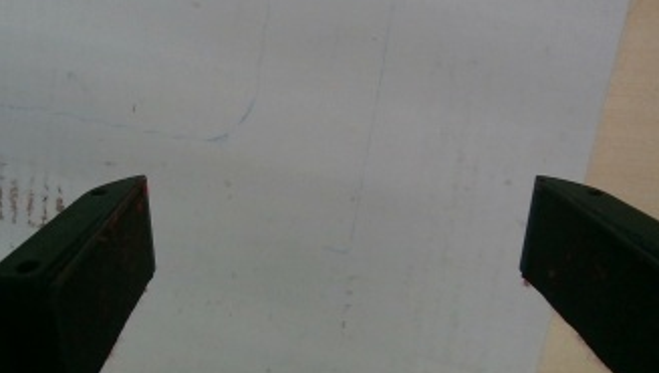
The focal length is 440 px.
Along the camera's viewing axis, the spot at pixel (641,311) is 71 mm out.
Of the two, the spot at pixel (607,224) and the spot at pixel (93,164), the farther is the spot at pixel (93,164).
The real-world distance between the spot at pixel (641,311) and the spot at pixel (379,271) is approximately 189 mm.
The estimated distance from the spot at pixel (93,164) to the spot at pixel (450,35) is 221 mm.
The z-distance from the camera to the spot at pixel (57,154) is 258 mm.
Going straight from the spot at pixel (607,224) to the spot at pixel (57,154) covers 282 mm.
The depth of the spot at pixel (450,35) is 237 mm.
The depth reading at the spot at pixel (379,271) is 257 mm.
